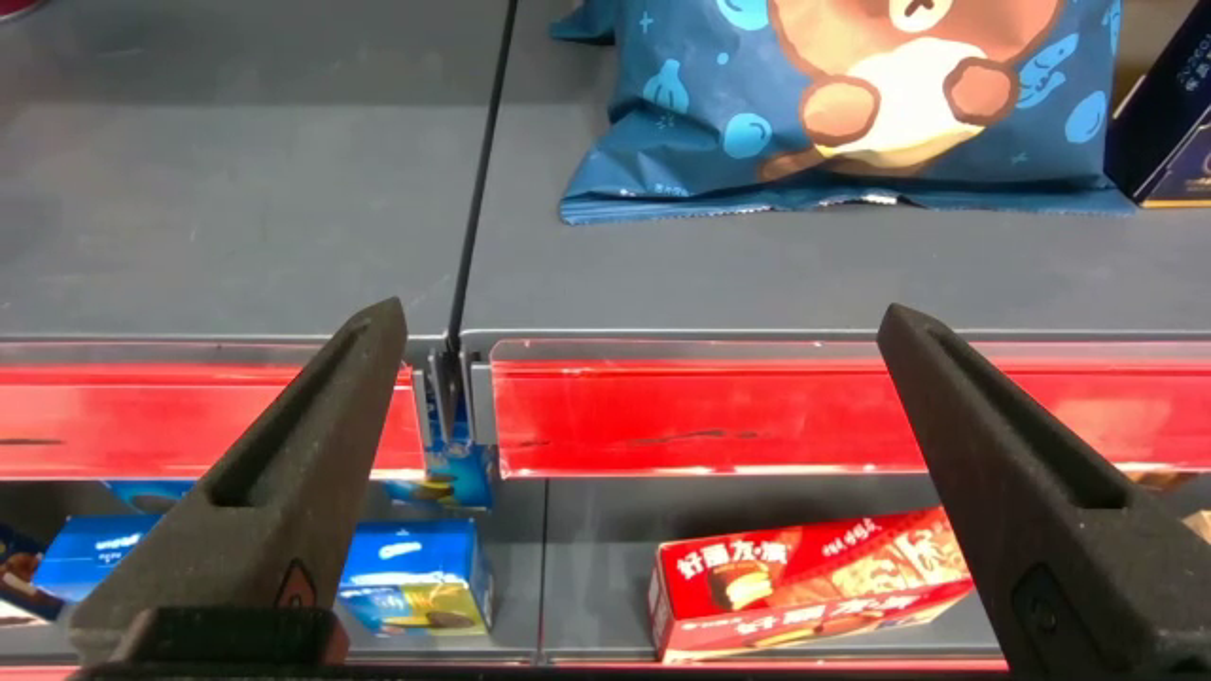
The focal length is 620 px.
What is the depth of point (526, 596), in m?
0.558
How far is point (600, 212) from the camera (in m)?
0.223
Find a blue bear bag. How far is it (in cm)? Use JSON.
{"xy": [797, 104], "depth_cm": 19.3}
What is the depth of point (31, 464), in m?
0.201
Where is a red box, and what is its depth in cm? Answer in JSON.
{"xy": [776, 587], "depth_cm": 44.8}
